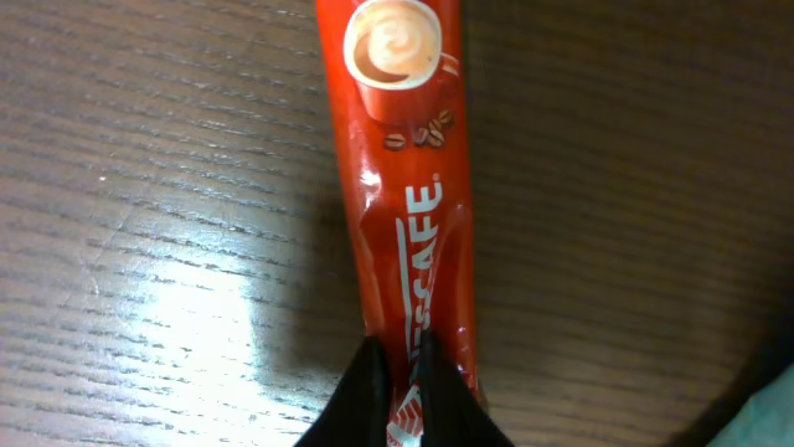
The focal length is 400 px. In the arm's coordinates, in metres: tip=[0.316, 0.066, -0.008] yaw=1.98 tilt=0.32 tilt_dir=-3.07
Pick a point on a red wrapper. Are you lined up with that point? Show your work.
Red wrapper: at (390, 37)
Going straight down, the gripper lands at: (392, 369)
Error right in the image ~ -0.003 m
Error up in the image ~ 0.071 m
Image right, in the arm's axes = (cos(yaw), sin(yaw)) = (cos(1.98), sin(1.98)) = (-0.398, 0.917)
Image up, in the arm's axes = (-sin(yaw), cos(yaw)) = (-0.917, -0.398)
Move = error right * image right + error up * image up = -0.003 * (-0.398, 0.917) + 0.071 * (-0.917, -0.398) = (-0.064, -0.031) m
Target = tip + move = (0.316, 0.066) + (-0.064, -0.031) = (0.252, 0.035) m
Distance to move = sqrt((-0.064)**2 + (-0.031)**2) = 0.071 m
Lined up (within 0.02 m)? 0.071 >= 0.02, so no
